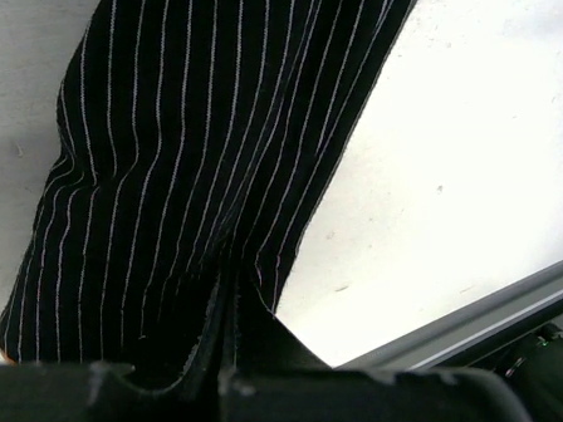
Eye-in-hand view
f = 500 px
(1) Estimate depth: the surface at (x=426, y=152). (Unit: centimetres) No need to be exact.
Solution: About 19 centimetres
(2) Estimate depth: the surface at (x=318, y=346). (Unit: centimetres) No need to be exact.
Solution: About 22 centimetres
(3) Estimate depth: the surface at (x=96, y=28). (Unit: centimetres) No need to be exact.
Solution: About 10 centimetres
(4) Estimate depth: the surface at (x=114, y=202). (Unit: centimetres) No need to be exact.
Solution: About 12 centimetres
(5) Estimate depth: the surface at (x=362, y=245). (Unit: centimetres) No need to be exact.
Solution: About 20 centimetres
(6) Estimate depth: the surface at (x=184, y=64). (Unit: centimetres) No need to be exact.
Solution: About 11 centimetres
